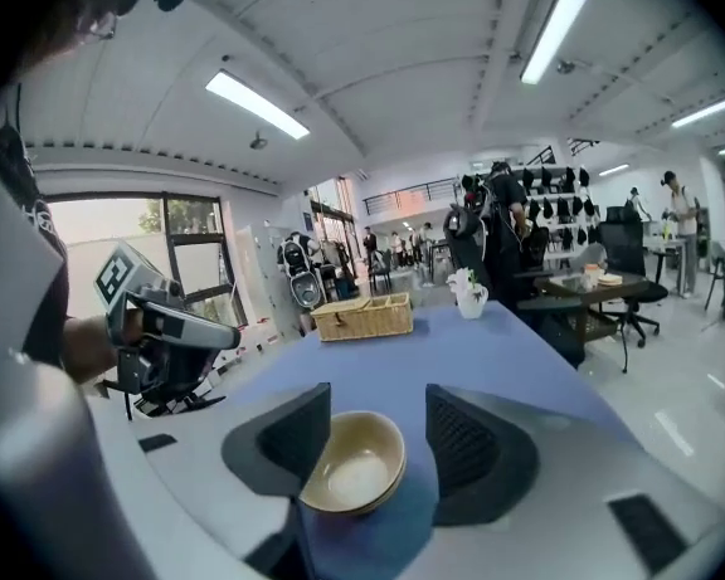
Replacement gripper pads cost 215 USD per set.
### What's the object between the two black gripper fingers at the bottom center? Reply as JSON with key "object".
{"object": "bowl"}

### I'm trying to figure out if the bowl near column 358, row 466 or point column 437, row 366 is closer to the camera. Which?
the bowl near column 358, row 466

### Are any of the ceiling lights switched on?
Yes, the ceiling lights are on.

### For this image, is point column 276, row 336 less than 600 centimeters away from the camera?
yes

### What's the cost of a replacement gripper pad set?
215 USD

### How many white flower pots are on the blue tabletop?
Just one

